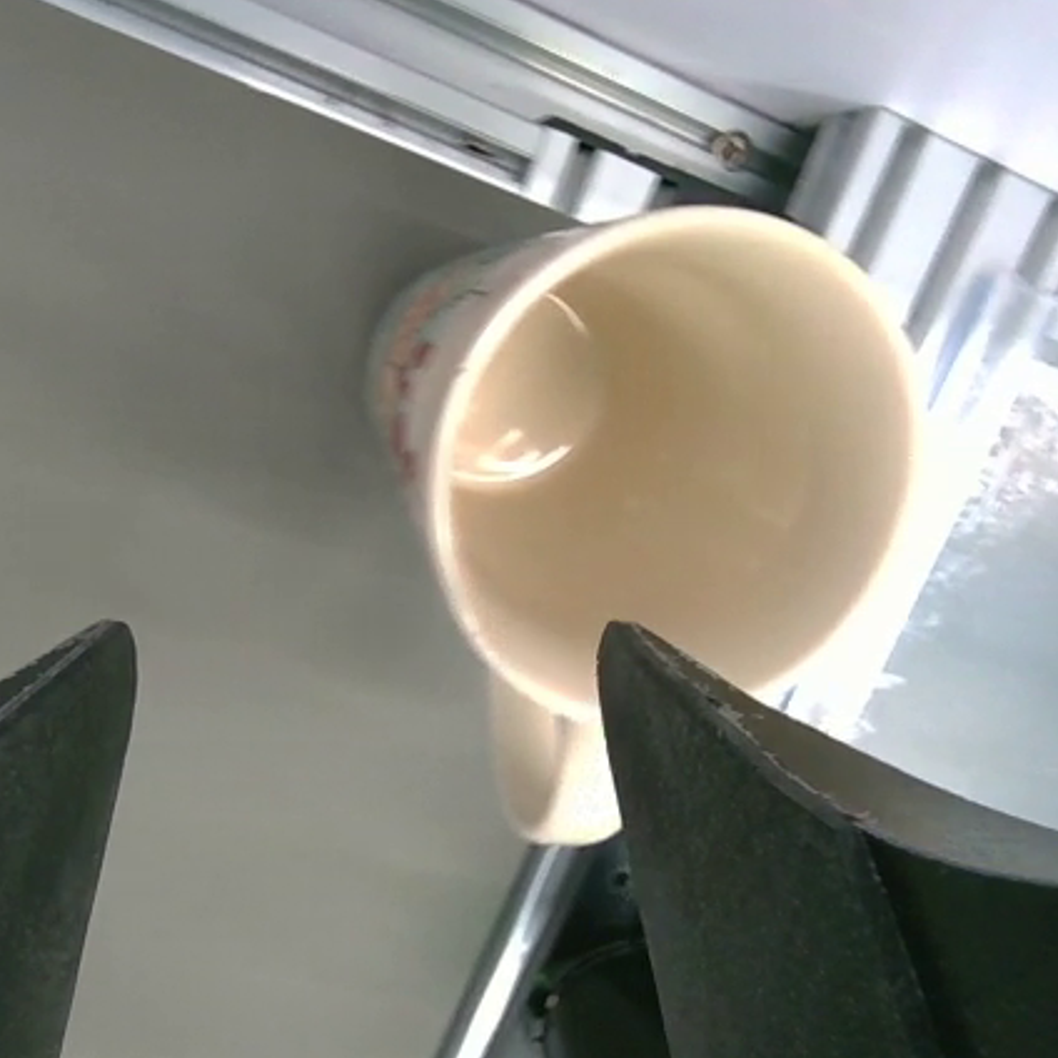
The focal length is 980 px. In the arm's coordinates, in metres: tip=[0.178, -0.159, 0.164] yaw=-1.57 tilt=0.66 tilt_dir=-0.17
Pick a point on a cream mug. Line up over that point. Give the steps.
Cream mug: at (652, 415)
Where the gripper would land: (304, 463)
Error right in the image ≈ 0.093 m
Error up in the image ≈ 0.020 m
Image right, in the arm's axes = (cos(yaw), sin(yaw)) = (cos(-1.57), sin(-1.57)) = (0.001, -1.000)
Image up, in the arm's axes = (-sin(yaw), cos(yaw)) = (1.000, 0.001)
Move = error right · image right + error up · image up = 0.093 · (0.001, -1.000) + 0.020 · (1.000, 0.001) = (0.020, -0.093) m
Target = tip + move = (0.178, -0.159) + (0.020, -0.093) = (0.198, -0.252) m
Distance to move = √(0.020² + (-0.093)²) = 0.095 m
Lined up to begin with (within 0.02 m)? 0.095 ≥ 0.02, so no
